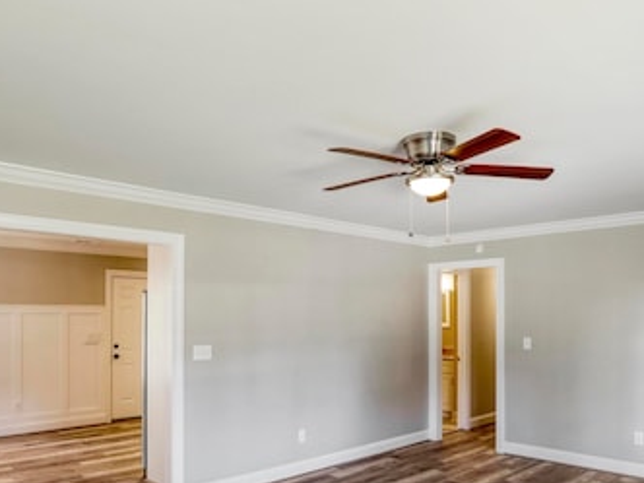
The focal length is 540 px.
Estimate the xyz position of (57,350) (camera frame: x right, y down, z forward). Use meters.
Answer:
(-3.64, 1.52, 7.27)

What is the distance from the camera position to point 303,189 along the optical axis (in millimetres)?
4280

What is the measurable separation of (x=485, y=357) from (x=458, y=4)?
6456 mm

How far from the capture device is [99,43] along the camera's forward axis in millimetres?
2115

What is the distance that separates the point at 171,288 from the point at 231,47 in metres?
2.69

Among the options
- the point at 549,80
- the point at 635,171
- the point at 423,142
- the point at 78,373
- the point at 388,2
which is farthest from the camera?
the point at 78,373

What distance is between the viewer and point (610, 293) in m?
5.34

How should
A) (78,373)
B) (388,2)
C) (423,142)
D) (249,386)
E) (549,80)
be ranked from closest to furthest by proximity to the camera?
(388,2) < (549,80) < (423,142) < (249,386) < (78,373)

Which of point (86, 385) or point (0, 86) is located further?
point (86, 385)

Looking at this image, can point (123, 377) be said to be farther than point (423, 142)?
Yes

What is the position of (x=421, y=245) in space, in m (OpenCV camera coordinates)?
(1.21, 0.09, 6.66)

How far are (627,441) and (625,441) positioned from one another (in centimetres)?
2

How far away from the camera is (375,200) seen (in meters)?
4.67

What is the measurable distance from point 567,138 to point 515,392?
3640 millimetres

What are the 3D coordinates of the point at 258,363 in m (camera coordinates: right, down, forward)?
(-0.58, 1.15, 4.90)

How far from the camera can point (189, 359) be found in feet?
14.5

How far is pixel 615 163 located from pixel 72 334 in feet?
22.5

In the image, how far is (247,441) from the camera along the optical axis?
4700 millimetres

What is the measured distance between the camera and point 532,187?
419cm

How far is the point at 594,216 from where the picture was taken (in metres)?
5.39

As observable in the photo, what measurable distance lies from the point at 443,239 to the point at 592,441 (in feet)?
8.89

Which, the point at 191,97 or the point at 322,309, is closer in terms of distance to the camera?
the point at 191,97

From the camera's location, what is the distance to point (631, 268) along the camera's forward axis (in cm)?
526
